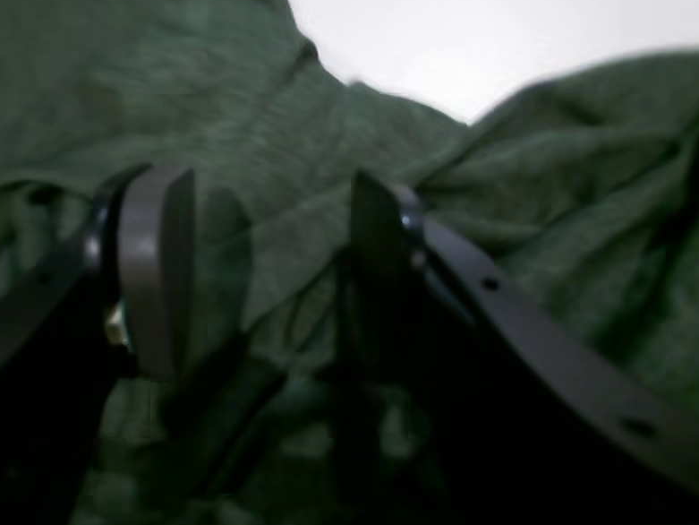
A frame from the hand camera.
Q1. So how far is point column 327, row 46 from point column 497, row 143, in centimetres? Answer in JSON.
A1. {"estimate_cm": 6.0}

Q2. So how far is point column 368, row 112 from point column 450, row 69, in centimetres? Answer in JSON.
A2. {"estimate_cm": 3.1}

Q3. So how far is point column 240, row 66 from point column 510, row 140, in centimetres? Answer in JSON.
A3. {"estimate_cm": 8.0}

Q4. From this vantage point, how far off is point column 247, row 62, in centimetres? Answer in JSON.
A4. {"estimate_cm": 14.5}

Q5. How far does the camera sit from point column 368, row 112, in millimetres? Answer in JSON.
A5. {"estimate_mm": 144}

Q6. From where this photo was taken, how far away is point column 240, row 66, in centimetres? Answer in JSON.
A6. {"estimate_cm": 14.5}

